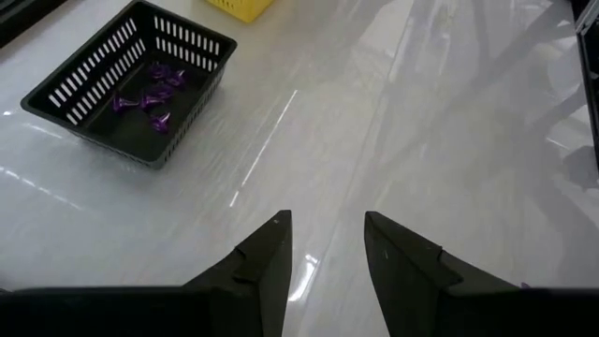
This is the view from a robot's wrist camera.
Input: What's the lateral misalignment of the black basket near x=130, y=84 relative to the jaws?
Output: Around 19.0 cm to the left.
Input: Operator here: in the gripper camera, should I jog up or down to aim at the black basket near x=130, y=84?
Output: Move up in the image.
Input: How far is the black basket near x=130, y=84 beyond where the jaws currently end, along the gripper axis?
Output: The black basket near x=130, y=84: 22.9 cm.
